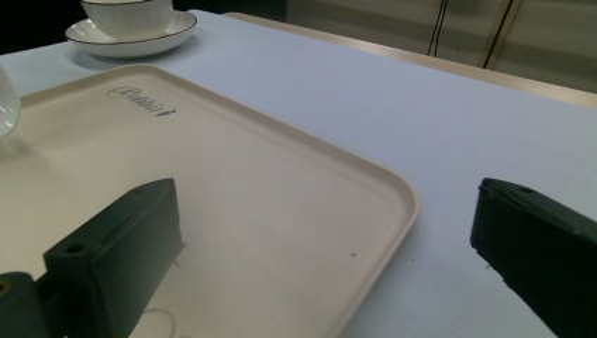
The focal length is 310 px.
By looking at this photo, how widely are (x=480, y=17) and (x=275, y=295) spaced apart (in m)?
1.41

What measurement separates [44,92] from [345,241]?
1.146ft

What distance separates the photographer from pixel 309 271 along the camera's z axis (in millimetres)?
172

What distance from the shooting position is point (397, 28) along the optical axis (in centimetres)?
138.0

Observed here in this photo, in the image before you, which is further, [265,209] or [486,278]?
[265,209]

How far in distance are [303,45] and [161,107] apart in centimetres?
23.8

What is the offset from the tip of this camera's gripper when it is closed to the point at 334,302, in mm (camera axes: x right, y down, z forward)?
(10, 63, 46)

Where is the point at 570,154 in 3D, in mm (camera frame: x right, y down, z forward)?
(227, -12, 253)

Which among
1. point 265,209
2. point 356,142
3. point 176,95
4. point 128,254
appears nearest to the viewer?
point 128,254

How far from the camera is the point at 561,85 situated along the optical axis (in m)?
1.14

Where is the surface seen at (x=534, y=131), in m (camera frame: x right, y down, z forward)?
(0.217, -0.034, 0.279)

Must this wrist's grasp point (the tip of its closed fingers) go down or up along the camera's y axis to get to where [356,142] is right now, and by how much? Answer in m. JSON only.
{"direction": "up", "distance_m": 0.029}

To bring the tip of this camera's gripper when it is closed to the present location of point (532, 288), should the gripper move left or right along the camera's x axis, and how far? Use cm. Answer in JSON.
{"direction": "right", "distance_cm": 4.7}

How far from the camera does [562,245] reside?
0.06 metres

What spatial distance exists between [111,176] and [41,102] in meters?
0.17

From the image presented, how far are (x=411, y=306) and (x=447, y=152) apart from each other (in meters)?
0.14

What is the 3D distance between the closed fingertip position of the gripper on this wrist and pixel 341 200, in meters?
0.10

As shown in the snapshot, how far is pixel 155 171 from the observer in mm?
238

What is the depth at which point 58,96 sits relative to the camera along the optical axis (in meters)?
0.33

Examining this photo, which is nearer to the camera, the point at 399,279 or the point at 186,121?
the point at 399,279

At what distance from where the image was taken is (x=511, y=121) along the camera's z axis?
0.961ft

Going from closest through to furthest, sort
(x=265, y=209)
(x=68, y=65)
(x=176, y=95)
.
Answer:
(x=265, y=209)
(x=176, y=95)
(x=68, y=65)

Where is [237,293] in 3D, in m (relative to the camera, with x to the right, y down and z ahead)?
(-0.032, 0.066, 0.162)

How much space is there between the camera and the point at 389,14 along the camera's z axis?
4.501ft

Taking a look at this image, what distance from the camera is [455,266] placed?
175 mm

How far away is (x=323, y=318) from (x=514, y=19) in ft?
4.64

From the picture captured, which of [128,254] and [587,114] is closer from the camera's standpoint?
[128,254]
